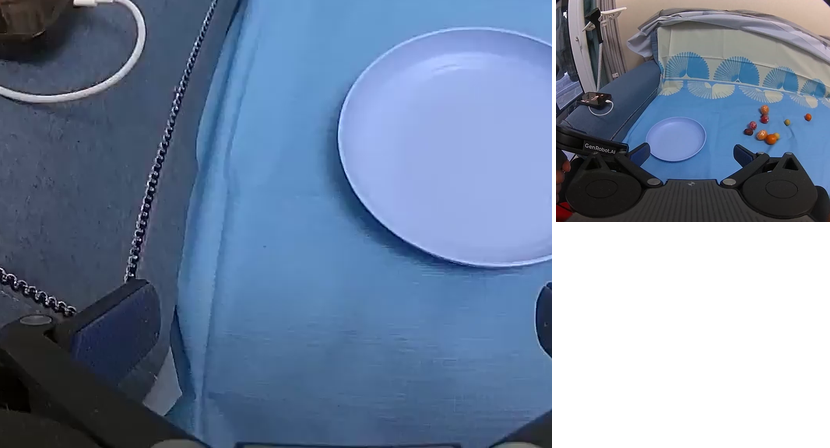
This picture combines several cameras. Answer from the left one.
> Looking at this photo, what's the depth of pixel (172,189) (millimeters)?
About 368 mm.
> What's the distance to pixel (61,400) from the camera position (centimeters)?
About 7.6 cm.
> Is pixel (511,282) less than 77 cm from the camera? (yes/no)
Yes.
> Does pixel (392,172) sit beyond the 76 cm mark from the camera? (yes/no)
No.
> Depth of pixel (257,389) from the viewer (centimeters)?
Estimated at 32.4 cm.
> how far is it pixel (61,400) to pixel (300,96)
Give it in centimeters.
Roughly 37.2 cm.
